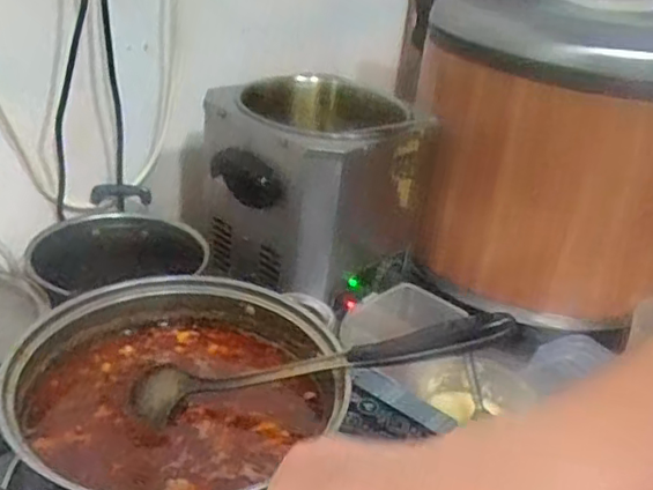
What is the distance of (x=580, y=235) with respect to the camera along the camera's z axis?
2.657 ft

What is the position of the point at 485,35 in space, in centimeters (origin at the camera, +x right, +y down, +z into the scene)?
(16.0, -21.1, 71.3)

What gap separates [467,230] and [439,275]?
71 mm

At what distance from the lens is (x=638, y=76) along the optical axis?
0.688m

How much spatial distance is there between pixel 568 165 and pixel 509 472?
58.1cm

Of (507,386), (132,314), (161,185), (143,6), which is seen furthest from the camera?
(161,185)

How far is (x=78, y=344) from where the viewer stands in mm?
557

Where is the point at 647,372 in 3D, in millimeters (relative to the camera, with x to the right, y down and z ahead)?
(111, 44, 244)

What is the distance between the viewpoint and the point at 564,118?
2.302 ft

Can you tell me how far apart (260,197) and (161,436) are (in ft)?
1.057

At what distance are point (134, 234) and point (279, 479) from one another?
1.990 ft

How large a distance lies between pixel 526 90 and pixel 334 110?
246 mm

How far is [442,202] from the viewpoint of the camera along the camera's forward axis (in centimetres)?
80.3

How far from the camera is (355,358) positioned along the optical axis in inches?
20.52

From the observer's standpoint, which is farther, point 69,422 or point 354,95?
point 354,95

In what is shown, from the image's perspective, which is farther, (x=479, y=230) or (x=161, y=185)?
(x=161, y=185)

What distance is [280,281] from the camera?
81.9 cm

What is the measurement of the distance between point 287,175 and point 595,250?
0.373 m

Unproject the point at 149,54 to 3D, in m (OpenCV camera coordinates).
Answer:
(-0.206, -0.222, 0.830)

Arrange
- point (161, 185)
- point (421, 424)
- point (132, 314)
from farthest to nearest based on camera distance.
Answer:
1. point (161, 185)
2. point (421, 424)
3. point (132, 314)

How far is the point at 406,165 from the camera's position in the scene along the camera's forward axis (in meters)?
0.768

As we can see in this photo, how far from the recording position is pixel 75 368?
1.781 feet

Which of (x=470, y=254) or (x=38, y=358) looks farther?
(x=470, y=254)
